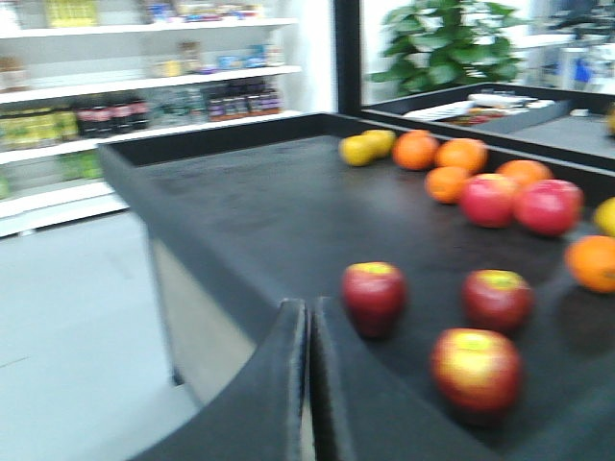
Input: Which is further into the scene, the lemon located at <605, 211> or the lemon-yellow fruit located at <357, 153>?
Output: the lemon-yellow fruit
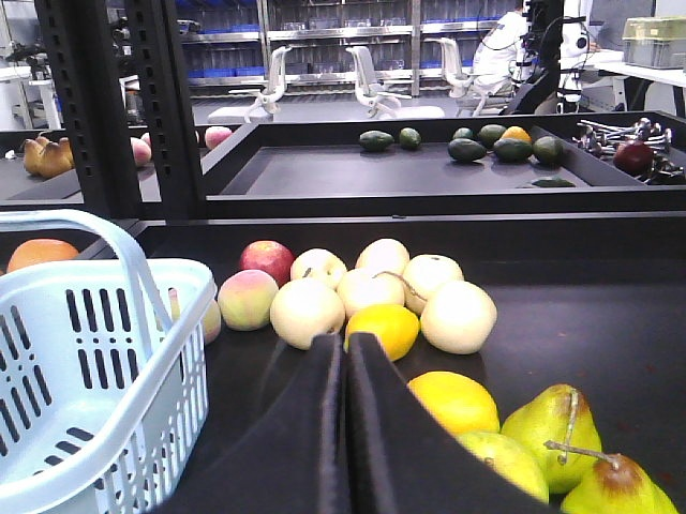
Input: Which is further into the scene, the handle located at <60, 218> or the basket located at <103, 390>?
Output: the basket
